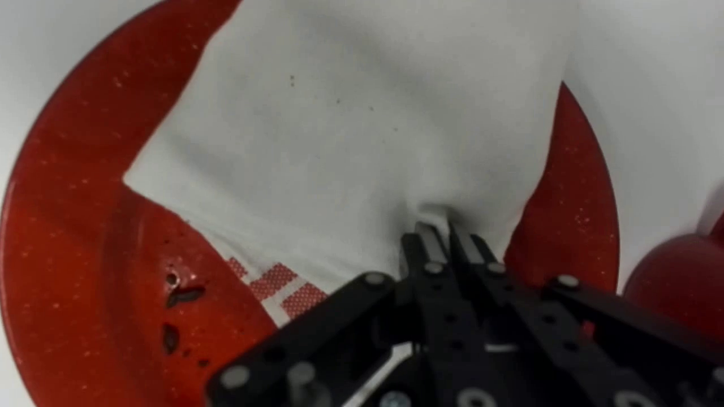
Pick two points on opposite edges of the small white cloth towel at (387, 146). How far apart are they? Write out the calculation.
True span ~ 16.0 cm
Opposite edges: (145, 146), (547, 146)
Span in the image = 547 - 145 = 402 px
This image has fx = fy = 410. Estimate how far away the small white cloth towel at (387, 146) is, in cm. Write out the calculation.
Distance from the camera = focal length * true span / span in the image = 410 * 16.0 / 402 = 16.3 cm
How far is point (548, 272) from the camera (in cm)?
19.9
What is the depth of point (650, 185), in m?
0.219
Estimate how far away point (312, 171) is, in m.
0.174
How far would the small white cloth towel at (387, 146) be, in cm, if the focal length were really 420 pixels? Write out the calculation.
Distance from the camera = focal length * true span / span in the image = 420 * 16.0 / 402 = 16.7 cm
